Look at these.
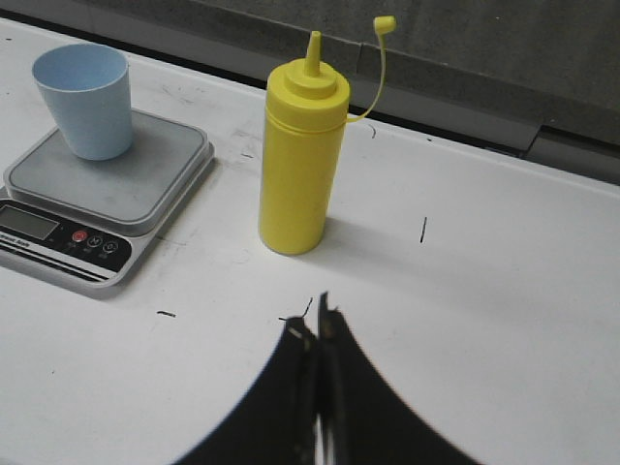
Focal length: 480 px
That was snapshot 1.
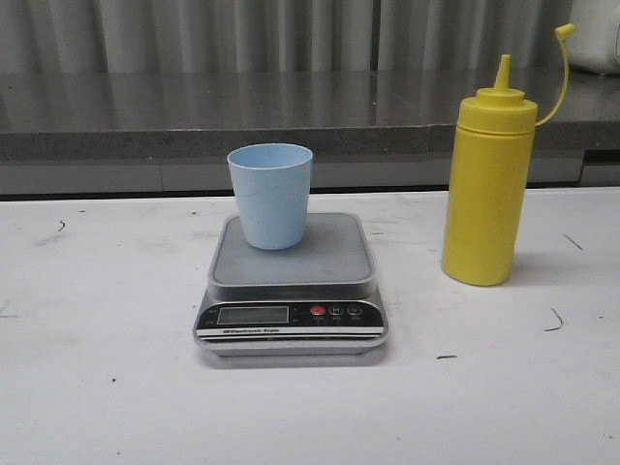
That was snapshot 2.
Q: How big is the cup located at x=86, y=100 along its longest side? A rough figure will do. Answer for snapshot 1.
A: 0.10 m
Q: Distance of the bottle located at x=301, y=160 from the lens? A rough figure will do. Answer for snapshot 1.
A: 0.36 m
